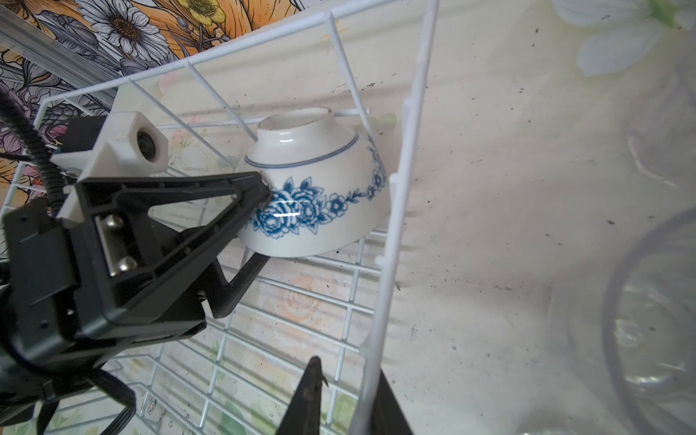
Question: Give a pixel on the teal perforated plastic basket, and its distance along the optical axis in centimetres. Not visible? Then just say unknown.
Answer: unknown

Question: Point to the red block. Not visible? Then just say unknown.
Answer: unknown

Question: I'm trying to aim at the blue-and-white floral bowl seen at x=320, y=196 — tell me the sideways and up/down shift. Measure in centimetres. Digits only. Positive means right and down. Not visible? Then just say unknown.
Answer: (-1.0, -4.2)

